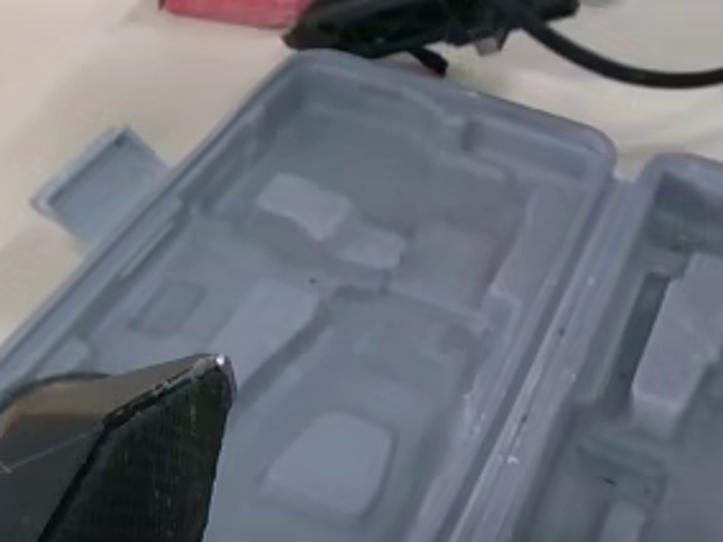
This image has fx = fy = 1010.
Answer this for the image: pixel x=164, y=268 closer to the camera than pixel x=477, y=444?
=> no
Work out how far pixel x=154, y=288 is from the camera's viewpoint.
=> 0.286m
Estimate depth: pixel x=698, y=357.
=> 0.263m
Please estimate how far pixel x=164, y=268 lies from pixel x=411, y=421.
=> 0.086m
How far does the camera sit from pixel x=637, y=311?
=> 0.277m
